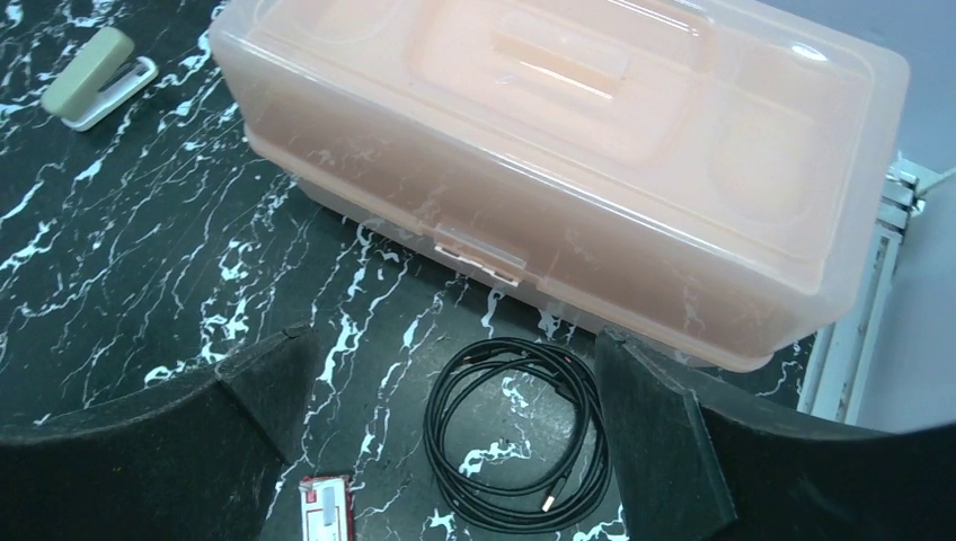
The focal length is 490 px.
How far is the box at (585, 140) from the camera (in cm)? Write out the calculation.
Physical span ~ 39.3 cm
Edges: (211, 32), (872, 223)
Span in the image = sqrt((872 - 211)**2 + (223 - 32)**2) = 688 px
Distance from the camera = focal length * physical span / span in the image = 490 * 39.3 / 688 = 28.0 cm
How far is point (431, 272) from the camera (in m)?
0.467
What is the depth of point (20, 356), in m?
0.432
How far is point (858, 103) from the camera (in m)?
0.283
